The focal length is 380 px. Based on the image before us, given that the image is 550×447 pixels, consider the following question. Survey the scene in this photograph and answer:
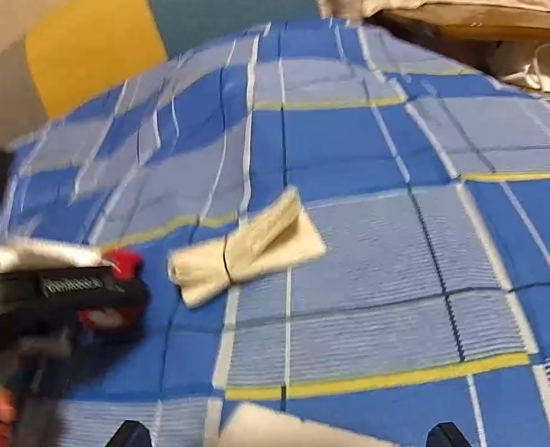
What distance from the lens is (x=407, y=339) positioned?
0.602 ft

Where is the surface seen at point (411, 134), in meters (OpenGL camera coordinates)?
(0.126, 0.090, -0.335)

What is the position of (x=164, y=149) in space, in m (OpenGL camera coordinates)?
(-0.150, 0.107, -0.496)

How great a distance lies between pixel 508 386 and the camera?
145 mm

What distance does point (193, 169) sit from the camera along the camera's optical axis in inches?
15.81

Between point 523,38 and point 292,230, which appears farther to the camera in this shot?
point 523,38

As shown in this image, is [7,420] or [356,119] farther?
[356,119]

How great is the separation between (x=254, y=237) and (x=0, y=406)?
181mm

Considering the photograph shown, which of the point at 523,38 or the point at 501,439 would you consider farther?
the point at 523,38

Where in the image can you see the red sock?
(123,260)

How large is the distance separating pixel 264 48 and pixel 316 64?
119 mm

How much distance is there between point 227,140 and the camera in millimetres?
413

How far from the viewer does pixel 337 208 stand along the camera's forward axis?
28.1cm

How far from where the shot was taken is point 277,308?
22.5 centimetres

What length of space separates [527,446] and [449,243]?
136 mm

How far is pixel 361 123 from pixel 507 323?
0.248 metres

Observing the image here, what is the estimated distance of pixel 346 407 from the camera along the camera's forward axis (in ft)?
0.538

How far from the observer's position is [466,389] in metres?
0.152
